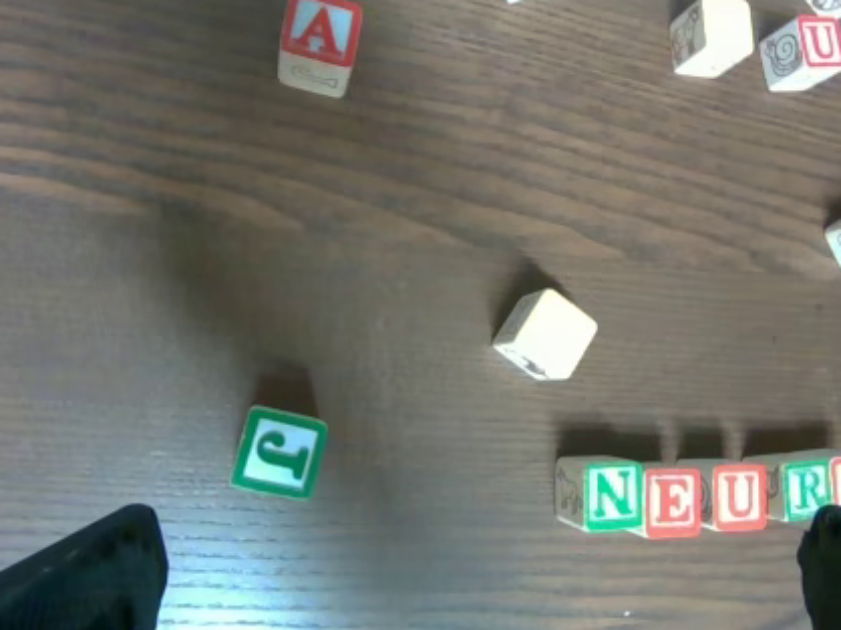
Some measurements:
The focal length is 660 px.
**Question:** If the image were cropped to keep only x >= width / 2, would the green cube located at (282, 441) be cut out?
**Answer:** yes

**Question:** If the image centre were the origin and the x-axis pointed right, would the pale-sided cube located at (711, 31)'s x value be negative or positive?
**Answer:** positive

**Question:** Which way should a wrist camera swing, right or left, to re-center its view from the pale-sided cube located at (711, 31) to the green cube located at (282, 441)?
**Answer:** left

